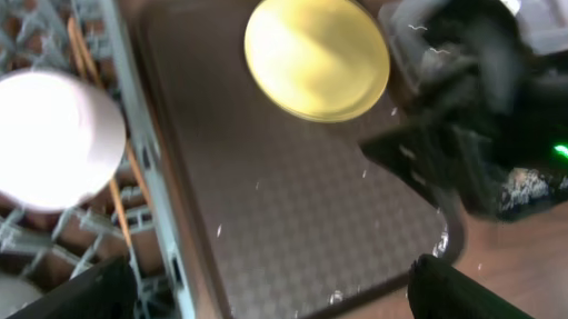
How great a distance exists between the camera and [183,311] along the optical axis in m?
0.260

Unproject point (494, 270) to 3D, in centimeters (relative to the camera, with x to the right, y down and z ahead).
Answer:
(25.0, 13.2, 44.4)

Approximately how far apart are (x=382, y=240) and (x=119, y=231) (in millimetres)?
281

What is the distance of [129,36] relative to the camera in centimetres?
39.8

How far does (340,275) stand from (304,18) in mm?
314

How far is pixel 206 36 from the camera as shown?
429 millimetres

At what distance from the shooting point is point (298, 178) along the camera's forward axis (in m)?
0.411

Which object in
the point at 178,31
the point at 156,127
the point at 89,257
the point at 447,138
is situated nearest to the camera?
the point at 447,138

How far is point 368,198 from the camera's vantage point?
0.426m

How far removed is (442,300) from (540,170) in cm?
16.9

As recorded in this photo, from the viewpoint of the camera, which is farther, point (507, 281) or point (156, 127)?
point (507, 281)

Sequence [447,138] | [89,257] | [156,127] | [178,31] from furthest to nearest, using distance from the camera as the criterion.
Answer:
1. [178,31]
2. [156,127]
3. [89,257]
4. [447,138]

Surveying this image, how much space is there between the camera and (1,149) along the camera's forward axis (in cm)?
25.7

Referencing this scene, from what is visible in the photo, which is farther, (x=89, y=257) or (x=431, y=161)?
(x=89, y=257)

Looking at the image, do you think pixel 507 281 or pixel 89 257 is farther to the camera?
pixel 507 281

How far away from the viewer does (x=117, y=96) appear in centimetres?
37.3

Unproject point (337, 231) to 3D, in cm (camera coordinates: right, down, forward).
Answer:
(5.8, 8.0, 40.7)

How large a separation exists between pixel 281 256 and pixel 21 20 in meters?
0.379

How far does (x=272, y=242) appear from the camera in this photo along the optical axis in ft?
1.262

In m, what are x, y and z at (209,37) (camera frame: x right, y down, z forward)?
(-0.091, -0.149, 0.429)

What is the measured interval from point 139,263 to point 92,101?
0.158 m

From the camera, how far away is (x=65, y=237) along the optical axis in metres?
0.332

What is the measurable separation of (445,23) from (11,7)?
0.425 m
